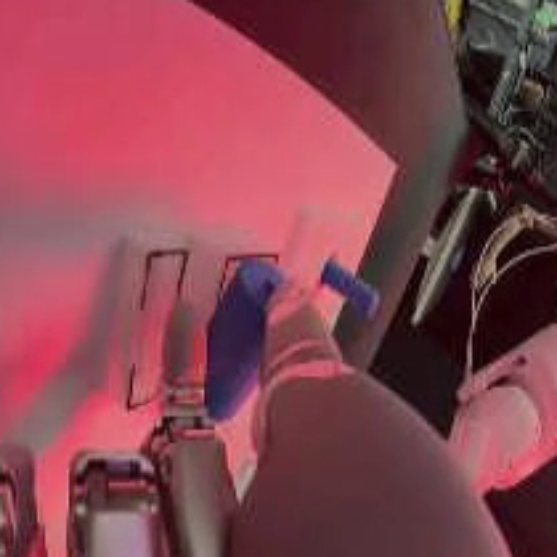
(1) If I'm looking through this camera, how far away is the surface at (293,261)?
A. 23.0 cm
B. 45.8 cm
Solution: A. 23.0 cm
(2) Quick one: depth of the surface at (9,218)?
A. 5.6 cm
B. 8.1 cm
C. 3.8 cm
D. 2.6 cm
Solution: B. 8.1 cm
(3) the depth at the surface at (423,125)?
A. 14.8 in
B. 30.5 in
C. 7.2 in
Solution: A. 14.8 in
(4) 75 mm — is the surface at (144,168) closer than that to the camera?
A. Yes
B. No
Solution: B. No
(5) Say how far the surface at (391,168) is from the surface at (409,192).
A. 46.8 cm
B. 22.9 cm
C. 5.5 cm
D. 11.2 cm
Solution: D. 11.2 cm
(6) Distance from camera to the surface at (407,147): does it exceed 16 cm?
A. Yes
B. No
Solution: A. Yes
